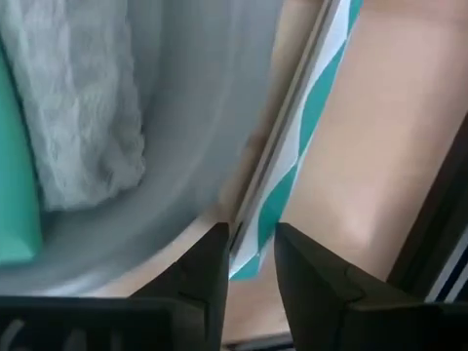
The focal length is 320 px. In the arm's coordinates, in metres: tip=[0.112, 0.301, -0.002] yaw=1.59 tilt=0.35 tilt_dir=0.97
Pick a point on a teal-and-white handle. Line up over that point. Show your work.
Teal-and-white handle: pixel (283, 185)
Going straight down, the gripper lands at: (249, 228)
Offset right in the picture: about 0.012 m
Offset up in the picture: about 0.014 m
Picture right, in the arm's axes = (cos(yaw), sin(yaw)) = (cos(1.59), sin(1.59)) = (-0.019, 1.000)
Picture up, in the arm's axes = (-sin(yaw), cos(yaw)) = (-1.000, -0.019)
Move = offset right * picture right + offset up * picture up = 0.012 * (-0.019, 1.000) + 0.014 * (-1.000, -0.019) = (-0.014, 0.012) m
New position = tip + move = (0.112, 0.301) + (-0.014, 0.012) = (0.098, 0.313) m
Length of the move = sqrt((-0.014)^2 + 0.012^2) = 0.018 m
Lined up before the move (within 0.02 m)? 0.018 < 0.02, so yes
